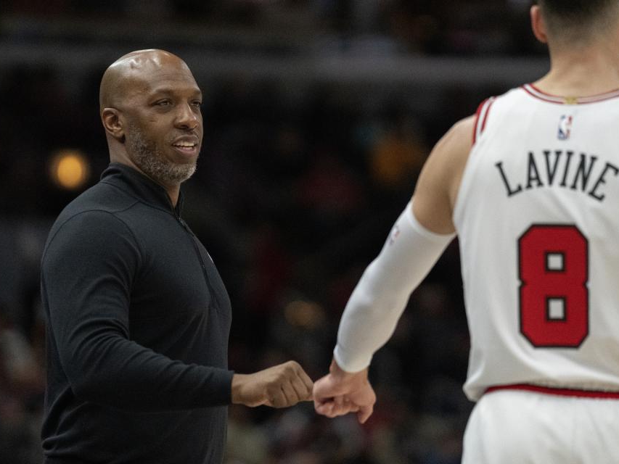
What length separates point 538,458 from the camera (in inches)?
262

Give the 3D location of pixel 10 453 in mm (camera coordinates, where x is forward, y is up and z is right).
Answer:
(19475, -1891, -2551)

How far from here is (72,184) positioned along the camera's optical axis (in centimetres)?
3123

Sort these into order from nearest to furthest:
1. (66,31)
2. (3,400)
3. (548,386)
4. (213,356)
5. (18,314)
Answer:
(548,386) → (213,356) → (3,400) → (18,314) → (66,31)

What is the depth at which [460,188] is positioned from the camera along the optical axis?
278 inches

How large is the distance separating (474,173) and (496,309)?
424mm

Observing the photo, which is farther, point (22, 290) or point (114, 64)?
point (22, 290)

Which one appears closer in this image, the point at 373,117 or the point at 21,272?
the point at 21,272

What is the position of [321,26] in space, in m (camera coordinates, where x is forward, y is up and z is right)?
(37.00, 3.34, 0.19)

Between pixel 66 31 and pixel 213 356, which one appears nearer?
pixel 213 356

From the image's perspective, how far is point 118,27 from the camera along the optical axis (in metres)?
34.6

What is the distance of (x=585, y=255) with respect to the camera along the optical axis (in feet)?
21.9

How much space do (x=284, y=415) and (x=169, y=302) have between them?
15.9 metres

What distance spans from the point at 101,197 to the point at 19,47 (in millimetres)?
26606

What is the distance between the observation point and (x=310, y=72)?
120 ft

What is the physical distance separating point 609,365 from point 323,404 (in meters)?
2.34

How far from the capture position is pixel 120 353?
6.95 m

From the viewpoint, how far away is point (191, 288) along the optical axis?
7.85 metres

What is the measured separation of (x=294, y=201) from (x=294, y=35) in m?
4.70

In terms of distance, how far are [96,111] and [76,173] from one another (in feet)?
3.94

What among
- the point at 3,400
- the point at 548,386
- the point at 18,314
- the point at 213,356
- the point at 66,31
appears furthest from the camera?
the point at 66,31

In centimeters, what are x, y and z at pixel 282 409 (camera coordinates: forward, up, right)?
(2375, -185, -28)

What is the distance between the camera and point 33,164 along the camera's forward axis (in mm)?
30306
